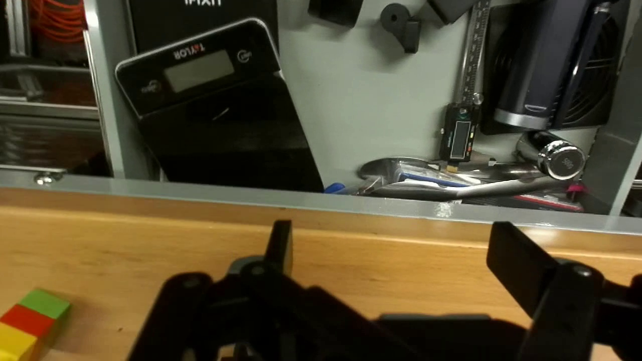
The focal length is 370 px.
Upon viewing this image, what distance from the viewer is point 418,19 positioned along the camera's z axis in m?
0.331

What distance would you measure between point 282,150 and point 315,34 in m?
0.120

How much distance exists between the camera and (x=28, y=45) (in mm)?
1076

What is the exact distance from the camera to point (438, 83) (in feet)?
1.251

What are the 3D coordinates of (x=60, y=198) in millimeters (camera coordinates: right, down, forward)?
(-212, 13, 298)

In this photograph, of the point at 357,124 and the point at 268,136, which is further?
the point at 357,124

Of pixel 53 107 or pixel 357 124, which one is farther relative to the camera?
pixel 53 107

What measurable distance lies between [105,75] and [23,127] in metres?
0.270

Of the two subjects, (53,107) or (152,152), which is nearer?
(152,152)

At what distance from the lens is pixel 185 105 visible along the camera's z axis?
0.350m

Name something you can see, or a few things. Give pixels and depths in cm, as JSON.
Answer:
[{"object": "scale", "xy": [200, 75], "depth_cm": 34.2}]

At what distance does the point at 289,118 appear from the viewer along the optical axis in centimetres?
36.1

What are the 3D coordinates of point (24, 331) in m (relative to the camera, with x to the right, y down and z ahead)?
(-0.225, 0.113, 0.278)

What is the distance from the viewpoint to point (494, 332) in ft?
0.301

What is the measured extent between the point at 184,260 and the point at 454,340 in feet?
0.828

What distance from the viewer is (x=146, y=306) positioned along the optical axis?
0.315 m

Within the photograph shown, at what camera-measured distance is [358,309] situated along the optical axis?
1.018 feet

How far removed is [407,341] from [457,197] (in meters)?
0.318
